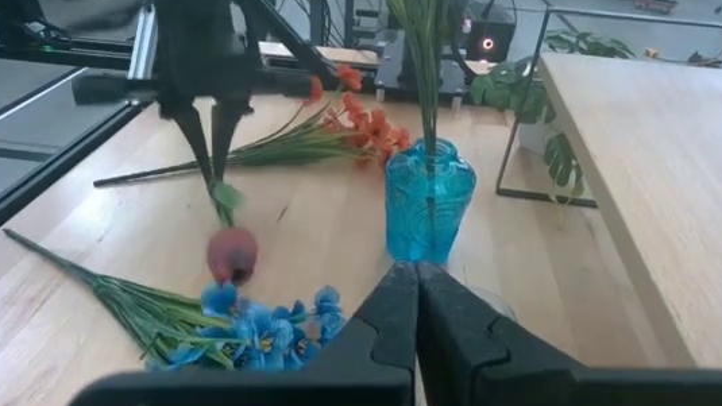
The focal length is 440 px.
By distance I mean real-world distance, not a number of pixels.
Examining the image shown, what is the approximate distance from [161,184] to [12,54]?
0.44m

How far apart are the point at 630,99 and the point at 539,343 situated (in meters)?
0.28

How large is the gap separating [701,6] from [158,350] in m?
4.80

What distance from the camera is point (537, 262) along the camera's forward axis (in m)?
0.37

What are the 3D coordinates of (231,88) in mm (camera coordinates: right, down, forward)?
(-97, -86, 334)

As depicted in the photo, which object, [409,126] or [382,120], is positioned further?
[409,126]

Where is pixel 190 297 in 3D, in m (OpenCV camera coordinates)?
(-0.122, 0.068, 0.318)

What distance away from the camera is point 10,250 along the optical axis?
0.35m

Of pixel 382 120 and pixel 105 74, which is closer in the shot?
pixel 105 74

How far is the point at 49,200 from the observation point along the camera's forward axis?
40.6cm

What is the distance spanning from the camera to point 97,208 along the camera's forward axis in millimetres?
399

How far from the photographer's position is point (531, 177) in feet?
1.50

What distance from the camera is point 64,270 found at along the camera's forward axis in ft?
1.11

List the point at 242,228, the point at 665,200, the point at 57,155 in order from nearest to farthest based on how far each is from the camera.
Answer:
the point at 665,200, the point at 242,228, the point at 57,155

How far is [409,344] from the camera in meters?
0.07

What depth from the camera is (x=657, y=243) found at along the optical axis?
16.6 cm

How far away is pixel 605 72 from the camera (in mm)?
324

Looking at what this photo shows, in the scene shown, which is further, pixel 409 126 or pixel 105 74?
pixel 409 126

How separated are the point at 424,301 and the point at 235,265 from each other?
0.27 m

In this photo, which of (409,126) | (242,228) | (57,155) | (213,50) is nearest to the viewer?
(213,50)

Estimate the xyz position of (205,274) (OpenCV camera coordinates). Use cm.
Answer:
(-11.9, 5.5, 34.0)

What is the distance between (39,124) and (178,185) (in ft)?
7.16

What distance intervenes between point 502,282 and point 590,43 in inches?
10.49
